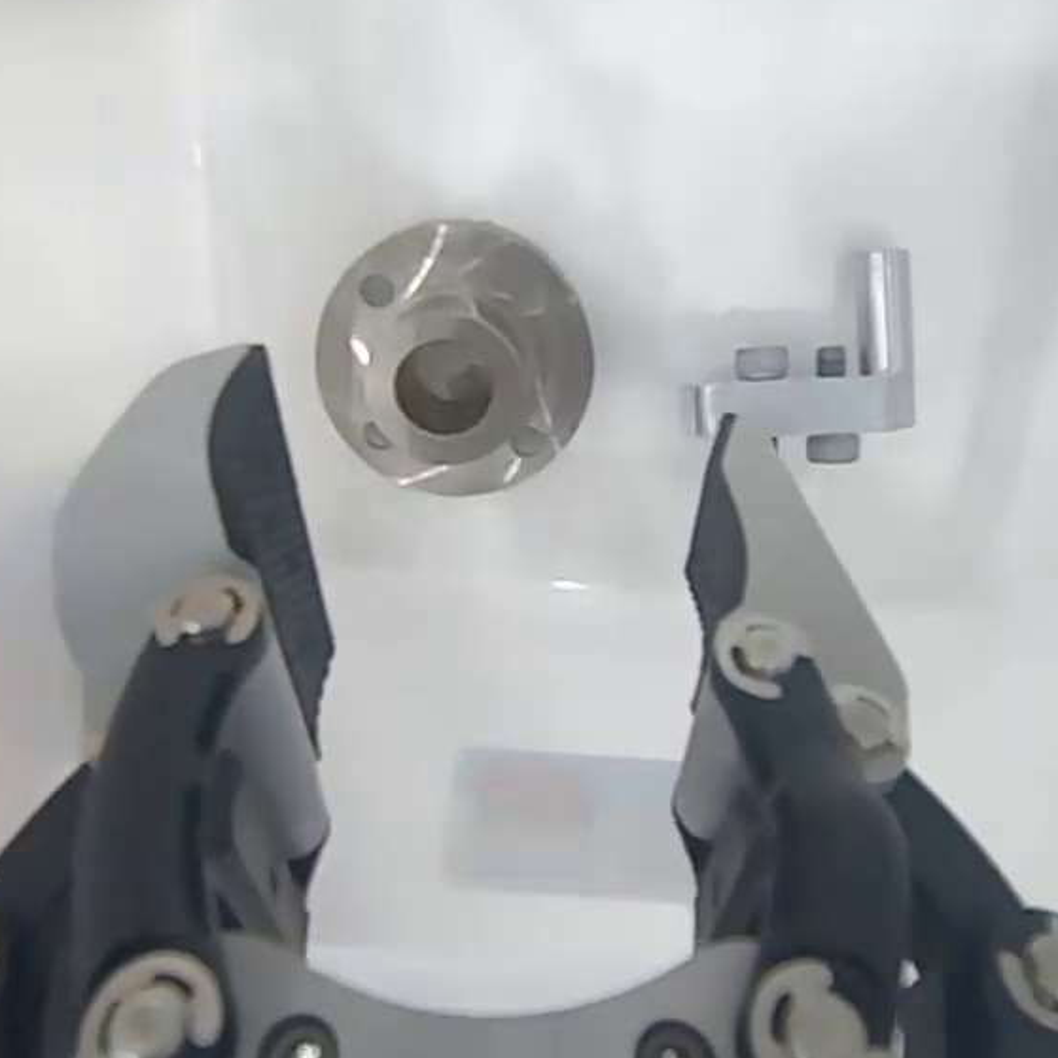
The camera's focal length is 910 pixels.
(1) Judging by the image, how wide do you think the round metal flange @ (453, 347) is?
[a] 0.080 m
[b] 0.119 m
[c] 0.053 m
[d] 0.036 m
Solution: [c]
